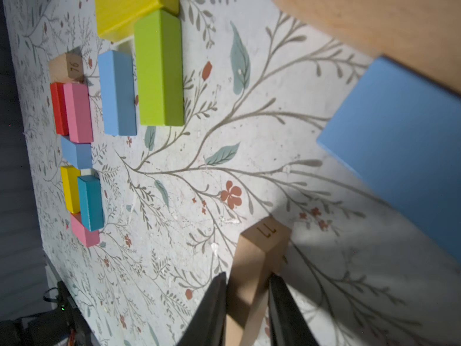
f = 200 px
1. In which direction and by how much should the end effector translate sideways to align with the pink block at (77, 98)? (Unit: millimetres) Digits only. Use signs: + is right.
-192
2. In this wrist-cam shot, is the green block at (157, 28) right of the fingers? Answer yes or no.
No
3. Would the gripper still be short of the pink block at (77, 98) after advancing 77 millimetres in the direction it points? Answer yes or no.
Yes
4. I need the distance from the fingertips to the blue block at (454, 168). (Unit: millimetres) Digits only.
86
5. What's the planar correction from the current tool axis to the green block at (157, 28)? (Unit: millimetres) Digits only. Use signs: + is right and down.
[-54, -106]
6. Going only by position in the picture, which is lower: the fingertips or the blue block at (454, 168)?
The fingertips
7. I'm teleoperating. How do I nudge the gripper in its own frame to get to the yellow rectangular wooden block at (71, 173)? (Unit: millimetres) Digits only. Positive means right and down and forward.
[-248, 34, 178]
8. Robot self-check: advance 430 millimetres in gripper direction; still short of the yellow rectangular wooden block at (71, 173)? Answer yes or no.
No
